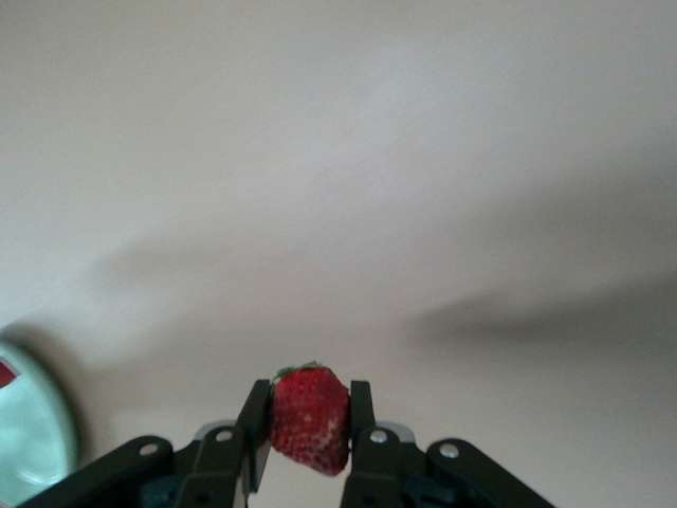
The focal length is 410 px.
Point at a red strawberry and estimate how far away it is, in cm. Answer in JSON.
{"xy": [311, 401], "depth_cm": 13.4}
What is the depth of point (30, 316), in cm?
40.9
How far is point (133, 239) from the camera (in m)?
0.333
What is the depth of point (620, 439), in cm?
22.8
